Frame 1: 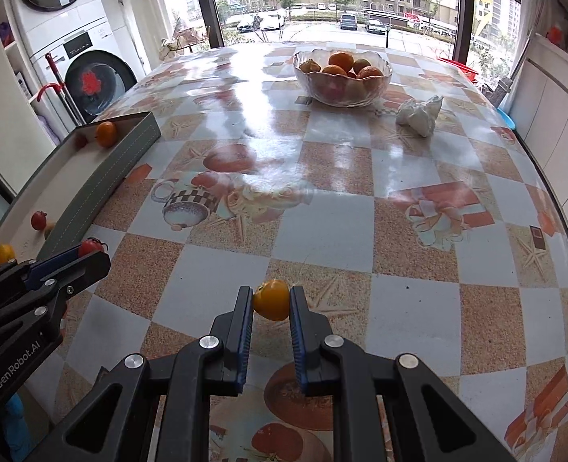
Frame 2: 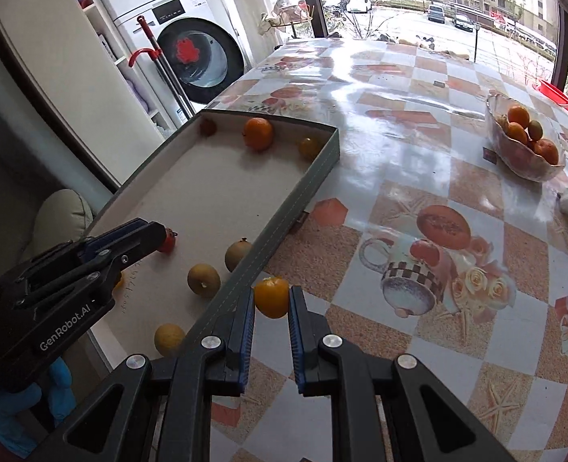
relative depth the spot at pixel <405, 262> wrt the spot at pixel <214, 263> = -3.3 centimeters.
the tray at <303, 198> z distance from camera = 20.5 centimeters.
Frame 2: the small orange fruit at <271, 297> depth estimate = 11.5 centimeters.
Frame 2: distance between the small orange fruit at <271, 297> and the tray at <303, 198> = 11.0 centimeters.
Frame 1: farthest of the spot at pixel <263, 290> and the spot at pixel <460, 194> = The spot at pixel <460, 194>.
